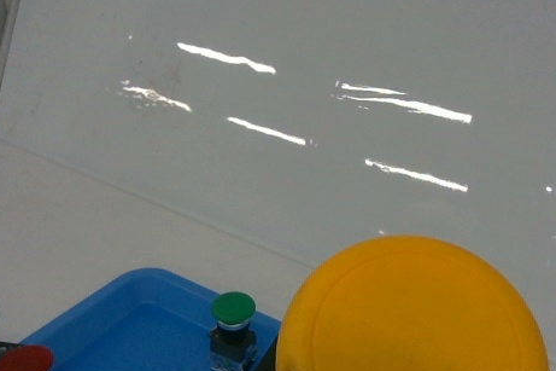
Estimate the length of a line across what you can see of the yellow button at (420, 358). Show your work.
Physical size ≈ 3.7 cm
Edge pixels: (276, 358), (546, 358)
Apparent size = 546 - 276 = 270 px
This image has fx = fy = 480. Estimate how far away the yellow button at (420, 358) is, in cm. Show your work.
Distance = focal length × physical size / apparent size = 480 × 3.7 / 270 = 6.6 cm
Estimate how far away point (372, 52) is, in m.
0.601
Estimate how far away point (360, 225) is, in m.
0.604
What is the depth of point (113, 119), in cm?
74.6
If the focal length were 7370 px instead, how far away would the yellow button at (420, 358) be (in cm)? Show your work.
Distance = focal length × physical size / apparent size = 7370 × 3.7 / 270 = 101.0 cm
